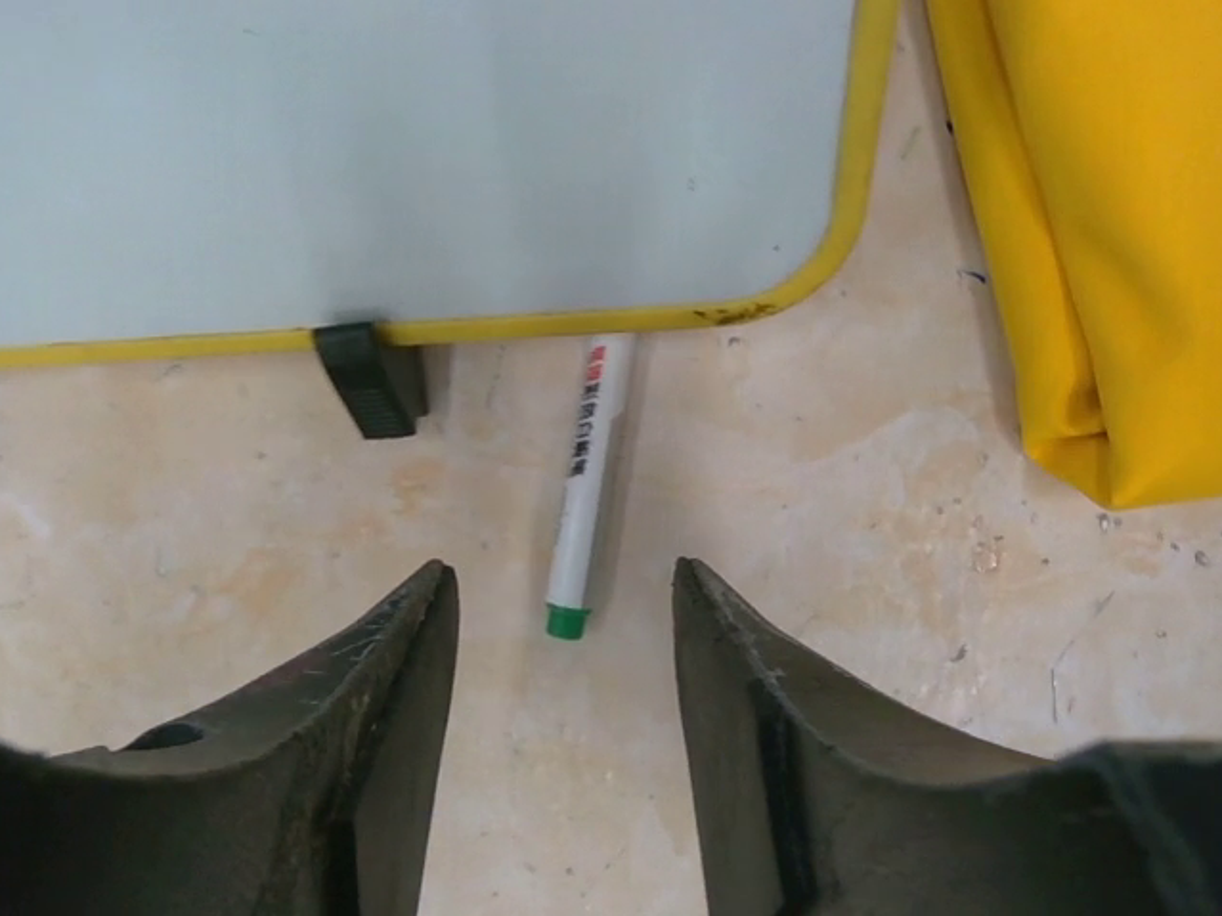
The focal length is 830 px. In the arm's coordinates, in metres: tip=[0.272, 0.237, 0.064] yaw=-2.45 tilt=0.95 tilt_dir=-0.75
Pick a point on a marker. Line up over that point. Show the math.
Marker: pixel (567, 563)
Where the gripper would land: (604, 565)
Offset right in the image ≈ -0.009 m
Offset up in the image ≈ 0.001 m
Image right, in the arm's axes = (cos(yaw), sin(yaw)) = (cos(-2.45), sin(-2.45)) = (-0.770, -0.638)
Image up, in the arm's axes = (-sin(yaw), cos(yaw)) = (0.638, -0.770)
Move = offset right · image right + offset up · image up = -0.009 · (-0.770, -0.638) + 0.001 · (0.638, -0.770) = (0.008, 0.005) m
Goal = tip + move = (0.272, 0.237) + (0.008, 0.005) = (0.280, 0.242) m
Distance to move = √(0.008² + 0.005²) = 0.009 m
Already lined up (within 0.02 m)? 0.009 < 0.02, so yes
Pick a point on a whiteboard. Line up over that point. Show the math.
Whiteboard: pixel (77, 171)
Where the gripper would land: (604, 565)
Offset right in the image ≈ -0.087 m
Offset up in the image ≈ 0.072 m
Image right, in the arm's axes = (cos(yaw), sin(yaw)) = (cos(-2.45), sin(-2.45)) = (-0.770, -0.638)
Image up, in the arm's axes = (-sin(yaw), cos(yaw)) = (0.638, -0.770)
Move = offset right · image right + offset up · image up = -0.087 · (-0.770, -0.638) + 0.072 · (0.638, -0.770) = (0.113, 0.000) m
Goal = tip + move = (0.272, 0.237) + (0.113, 0.000) = (0.385, 0.237) m
Distance to move = √(0.113² + 0.000²) = 0.113 m
Already lined up (within 0.02 m)? 0.113 ≥ 0.02, so no
